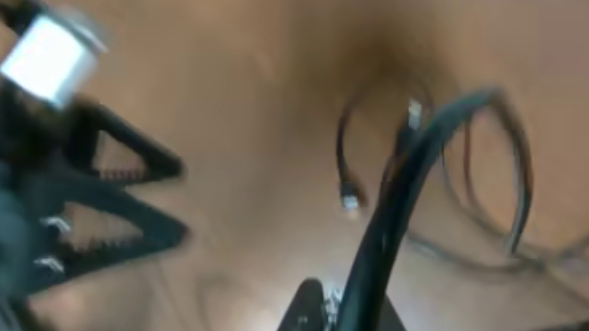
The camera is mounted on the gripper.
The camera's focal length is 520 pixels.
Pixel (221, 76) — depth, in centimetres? 62.5 centimetres
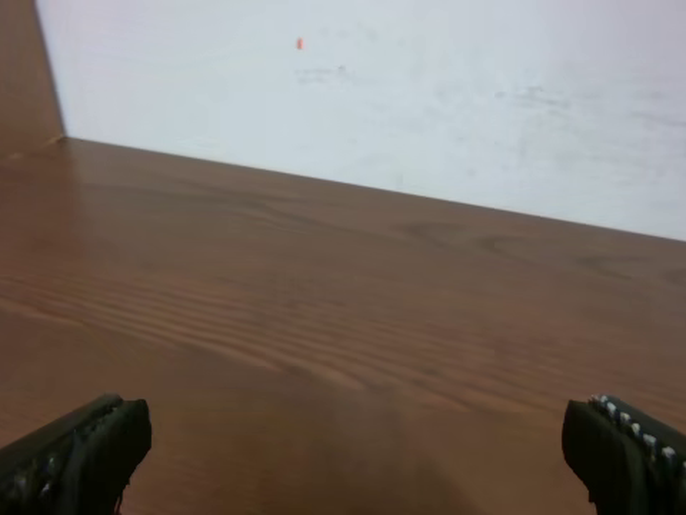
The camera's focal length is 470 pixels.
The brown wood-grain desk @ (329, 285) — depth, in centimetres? 42.7 centimetres
